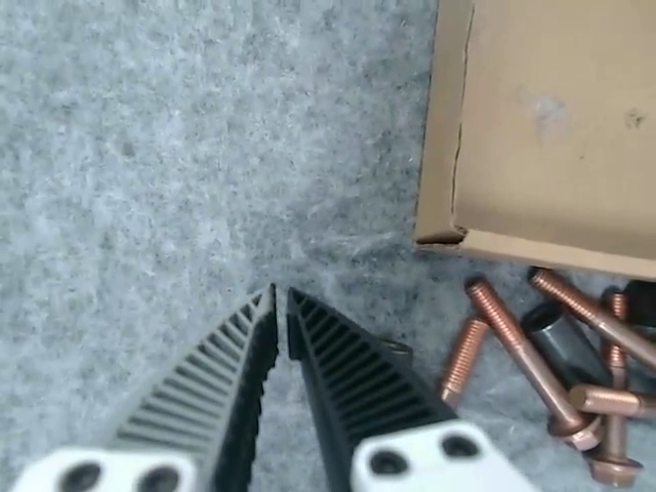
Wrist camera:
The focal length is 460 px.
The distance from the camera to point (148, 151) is 6 in.
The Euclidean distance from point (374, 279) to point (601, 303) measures 3 in.
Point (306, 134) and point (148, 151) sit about 2 in from each other.
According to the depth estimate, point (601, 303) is 7 in from the camera.
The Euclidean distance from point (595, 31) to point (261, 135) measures 5 in.
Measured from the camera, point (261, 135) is 6 in away.
